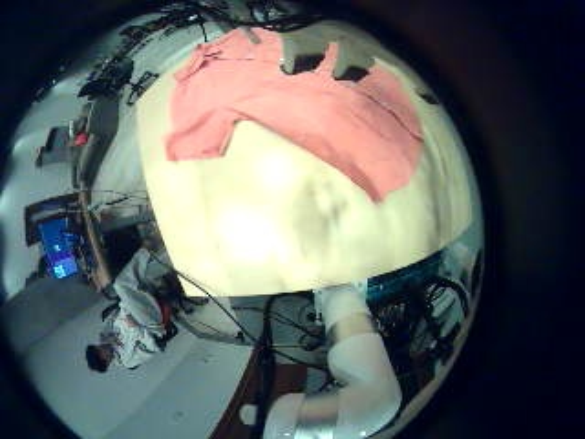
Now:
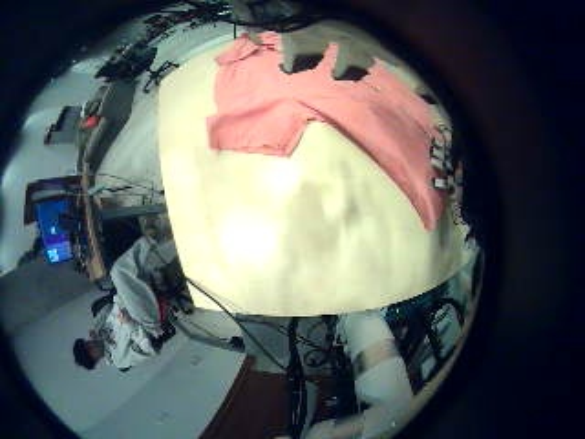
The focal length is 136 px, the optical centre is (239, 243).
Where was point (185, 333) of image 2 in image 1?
[193, 333]
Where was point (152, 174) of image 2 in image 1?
[144, 185]
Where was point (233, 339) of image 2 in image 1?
[239, 334]
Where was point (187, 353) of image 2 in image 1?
[197, 352]
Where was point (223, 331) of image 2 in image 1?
[228, 327]
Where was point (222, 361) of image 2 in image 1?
[231, 356]
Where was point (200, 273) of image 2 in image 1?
[185, 263]
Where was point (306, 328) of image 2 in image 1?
[295, 312]
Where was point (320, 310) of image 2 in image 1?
[287, 286]
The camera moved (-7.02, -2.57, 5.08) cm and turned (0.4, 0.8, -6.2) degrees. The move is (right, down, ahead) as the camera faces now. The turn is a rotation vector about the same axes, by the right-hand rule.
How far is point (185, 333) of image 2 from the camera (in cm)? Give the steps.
In image 1: (193, 333)
Lens distortion: too large to triangulate
Depth by eye ~ 165.3 cm
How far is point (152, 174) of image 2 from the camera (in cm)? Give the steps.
In image 1: (144, 185)
Lens distortion: too large to triangulate
Depth by eye ~ 131.6 cm
